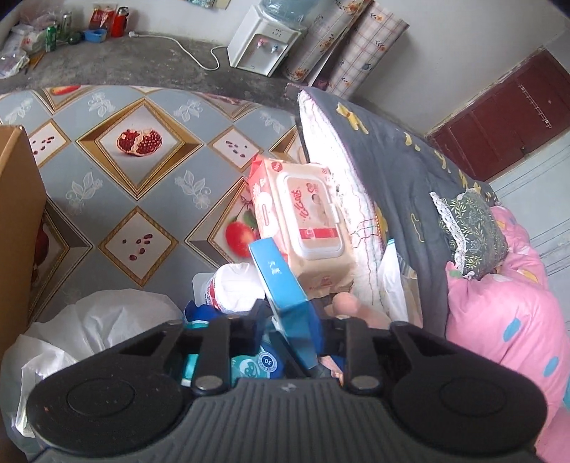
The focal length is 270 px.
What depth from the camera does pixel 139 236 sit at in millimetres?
268

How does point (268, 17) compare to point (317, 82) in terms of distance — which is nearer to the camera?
point (268, 17)

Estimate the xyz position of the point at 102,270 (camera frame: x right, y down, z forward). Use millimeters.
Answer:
(-196, 28, 232)

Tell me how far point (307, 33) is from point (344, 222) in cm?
153.8

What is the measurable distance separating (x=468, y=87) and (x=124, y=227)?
116.54 inches

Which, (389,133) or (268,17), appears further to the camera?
(268,17)

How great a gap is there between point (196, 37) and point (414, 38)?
1.541 m

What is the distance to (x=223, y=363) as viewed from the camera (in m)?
0.070

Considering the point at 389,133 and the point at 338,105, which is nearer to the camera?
the point at 338,105

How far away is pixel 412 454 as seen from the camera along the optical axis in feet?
0.115

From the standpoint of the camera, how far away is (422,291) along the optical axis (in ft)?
1.404

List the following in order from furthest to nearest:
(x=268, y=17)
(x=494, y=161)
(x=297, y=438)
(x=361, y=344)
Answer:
(x=494, y=161) → (x=268, y=17) → (x=361, y=344) → (x=297, y=438)

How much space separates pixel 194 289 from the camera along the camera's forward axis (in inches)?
10.99

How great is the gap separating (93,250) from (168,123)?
218mm

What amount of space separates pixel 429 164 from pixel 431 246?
276mm

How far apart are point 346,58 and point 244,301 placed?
5.888 ft

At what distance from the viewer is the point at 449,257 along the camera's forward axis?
573mm

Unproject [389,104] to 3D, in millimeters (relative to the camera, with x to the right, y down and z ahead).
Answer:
(927, -1278, 2068)

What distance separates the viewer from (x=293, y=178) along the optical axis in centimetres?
34.4

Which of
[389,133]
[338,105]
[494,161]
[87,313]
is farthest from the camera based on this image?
[494,161]

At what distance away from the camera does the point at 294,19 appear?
3.489ft

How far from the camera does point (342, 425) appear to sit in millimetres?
46

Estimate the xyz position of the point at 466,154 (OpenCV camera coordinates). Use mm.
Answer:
(1867, -941, 2234)
